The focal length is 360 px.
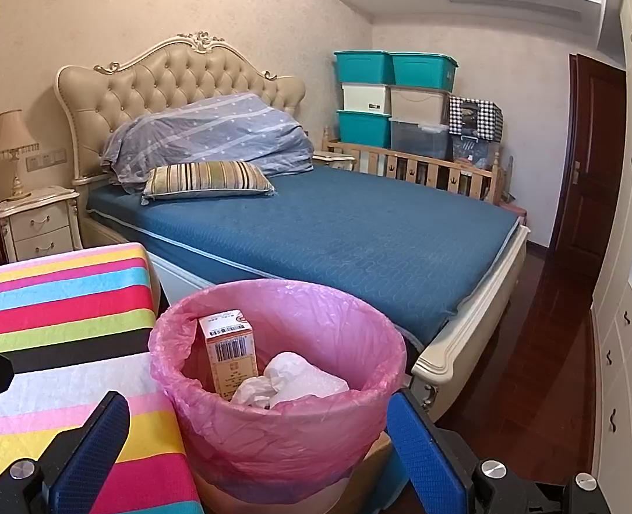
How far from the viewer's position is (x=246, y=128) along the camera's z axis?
6.476 ft

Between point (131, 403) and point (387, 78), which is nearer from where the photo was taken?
point (131, 403)

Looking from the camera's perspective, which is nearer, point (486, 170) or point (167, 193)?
point (167, 193)

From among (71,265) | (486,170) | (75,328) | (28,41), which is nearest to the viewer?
(75,328)

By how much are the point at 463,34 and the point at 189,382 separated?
422.0 cm

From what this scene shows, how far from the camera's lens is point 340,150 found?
11.682 feet

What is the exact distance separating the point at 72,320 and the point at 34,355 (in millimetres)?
73

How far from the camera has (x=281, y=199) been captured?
58.36 inches

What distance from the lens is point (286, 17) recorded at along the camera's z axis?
2.749 metres

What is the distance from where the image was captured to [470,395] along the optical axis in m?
1.348

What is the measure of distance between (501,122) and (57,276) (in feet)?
10.805

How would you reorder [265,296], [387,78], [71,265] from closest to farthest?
[265,296] < [71,265] < [387,78]

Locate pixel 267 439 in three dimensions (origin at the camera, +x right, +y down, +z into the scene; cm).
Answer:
(-3.1, 12.6, 22.6)

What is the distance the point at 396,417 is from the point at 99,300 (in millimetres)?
415

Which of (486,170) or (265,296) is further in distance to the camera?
(486,170)

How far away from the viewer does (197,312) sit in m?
0.378

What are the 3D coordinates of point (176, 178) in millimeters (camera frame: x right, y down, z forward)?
(-565, -339, 1389)

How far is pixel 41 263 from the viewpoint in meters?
0.485

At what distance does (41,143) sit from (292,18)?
94.61 inches

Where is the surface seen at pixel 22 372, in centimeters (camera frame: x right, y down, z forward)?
(-28.7, 10.7, 25.4)

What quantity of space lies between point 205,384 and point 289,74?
3.147m

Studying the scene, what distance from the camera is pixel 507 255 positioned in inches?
55.61

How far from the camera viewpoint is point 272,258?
949 millimetres
